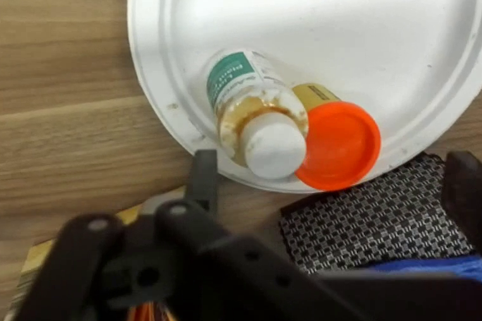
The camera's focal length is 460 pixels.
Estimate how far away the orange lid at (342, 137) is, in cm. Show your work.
Physical size ~ 5.0 cm
Endpoints: (331, 191), (350, 103)
Apparent size = sqrt((350 - 331)**2 + (191 - 103)**2) = 90 px
Depth = focal length * physical size / apparent size = 460 * 5.0 / 90 = 25.6 cm
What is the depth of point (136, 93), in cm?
27.4
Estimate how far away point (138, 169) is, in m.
0.294
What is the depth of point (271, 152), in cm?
19.2
